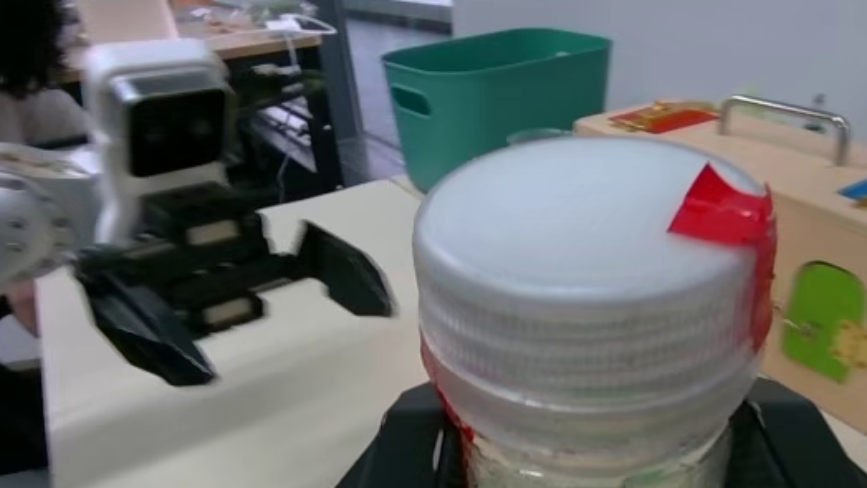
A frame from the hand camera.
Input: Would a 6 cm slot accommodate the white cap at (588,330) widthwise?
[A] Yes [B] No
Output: A
